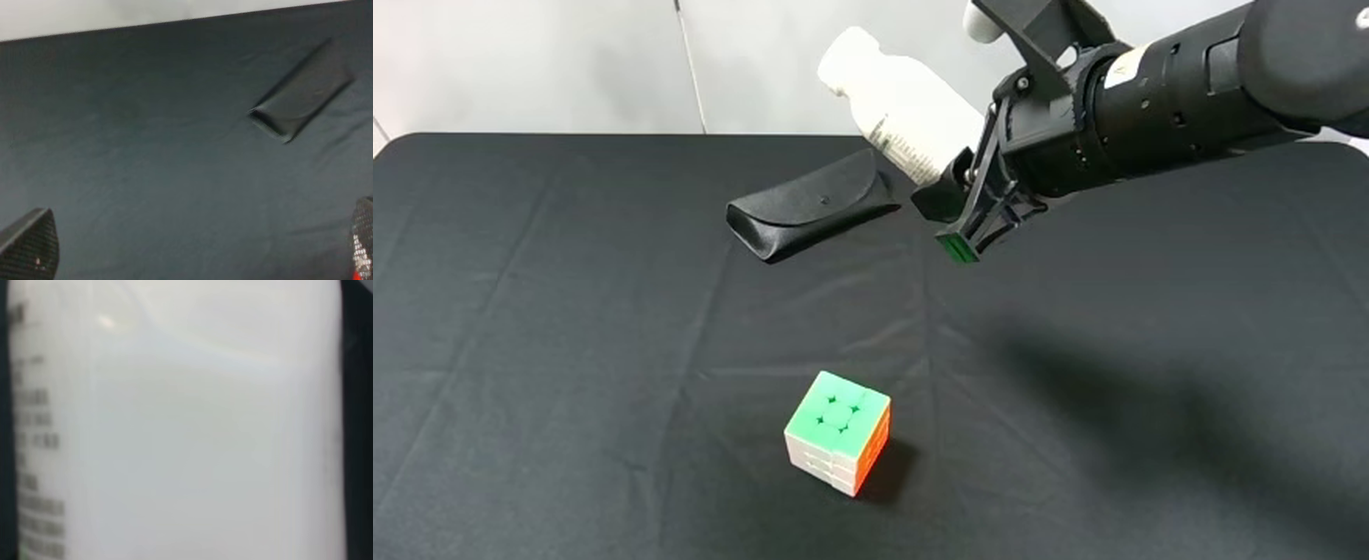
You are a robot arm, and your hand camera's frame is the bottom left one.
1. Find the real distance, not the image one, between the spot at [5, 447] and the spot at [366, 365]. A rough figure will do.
27 cm
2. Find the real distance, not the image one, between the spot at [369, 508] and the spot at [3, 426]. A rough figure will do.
24 cm
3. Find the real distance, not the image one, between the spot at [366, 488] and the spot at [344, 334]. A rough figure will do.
13 cm
